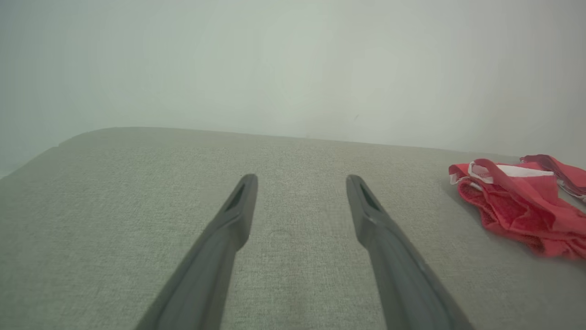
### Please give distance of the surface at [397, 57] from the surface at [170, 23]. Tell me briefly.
I get 51.2 centimetres.

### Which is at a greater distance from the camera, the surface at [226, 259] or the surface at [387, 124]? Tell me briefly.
My answer is the surface at [387, 124].

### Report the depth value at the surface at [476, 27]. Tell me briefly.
Maybe 50.8 centimetres.

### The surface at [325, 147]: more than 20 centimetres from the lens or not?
yes

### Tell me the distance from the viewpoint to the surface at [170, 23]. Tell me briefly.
Looks like 45.5 centimetres.

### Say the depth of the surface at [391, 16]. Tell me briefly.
The camera is 48.5 centimetres from the surface at [391, 16].

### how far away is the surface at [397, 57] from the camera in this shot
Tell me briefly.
Its depth is about 52.7 centimetres.

